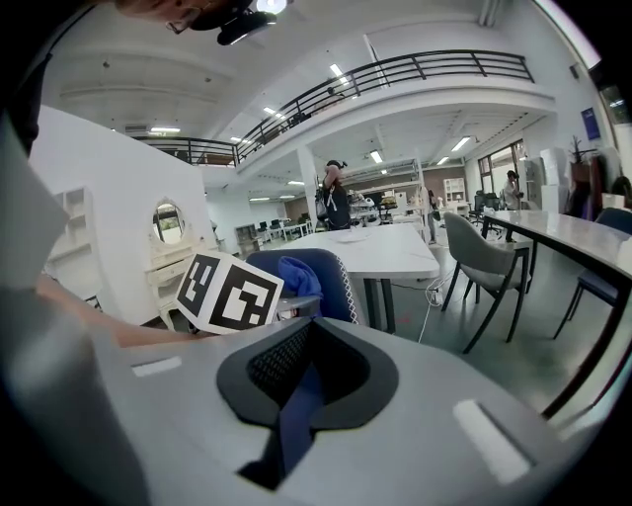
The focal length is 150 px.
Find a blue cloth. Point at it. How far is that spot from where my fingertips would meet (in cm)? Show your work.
Where the fingertips would meet: at (305, 320), depth ≈ 10.7 cm
Blue cloth: at (301, 280), depth ≈ 25.9 cm
Forward = object depth − fingertip depth = 25.9 − 10.7 = 15.2 cm
Right of the fingertips ≈ -1.6 cm
Down from the fingertips ≈ 0.1 cm
Distance = √(forward² + right² + down²) = √(15.2² + (-1.6)² + 0.1²) = 15.3 cm
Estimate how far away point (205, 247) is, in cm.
197.3
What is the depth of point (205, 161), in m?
3.444
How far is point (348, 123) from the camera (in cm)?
217.3
